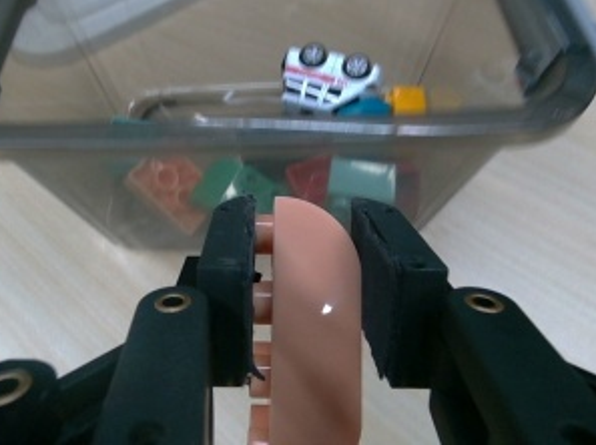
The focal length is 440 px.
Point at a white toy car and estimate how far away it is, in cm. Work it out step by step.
Pixel: (328, 77)
Opposite edges: (283, 78), (380, 78)
Apparent size = 380 - 283 = 97 px
Physical size ≈ 5.8 cm
Depth = focal length · physical size / apparent size = 440 · 5.8 / 97 = 26.3 cm
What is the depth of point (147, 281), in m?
0.251
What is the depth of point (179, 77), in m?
0.328
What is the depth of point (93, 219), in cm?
22.3
